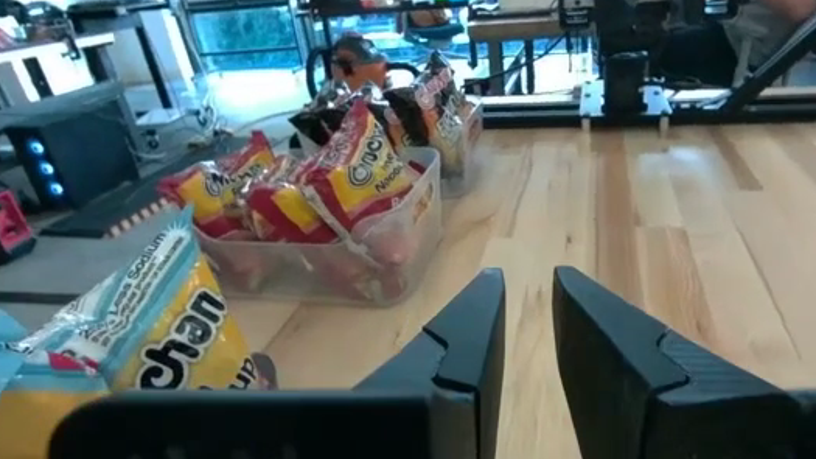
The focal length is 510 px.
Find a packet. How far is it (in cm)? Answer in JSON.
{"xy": [202, 187], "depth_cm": 39.9}
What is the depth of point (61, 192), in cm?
280.4
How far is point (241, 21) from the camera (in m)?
4.517
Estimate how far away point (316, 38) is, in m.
4.469
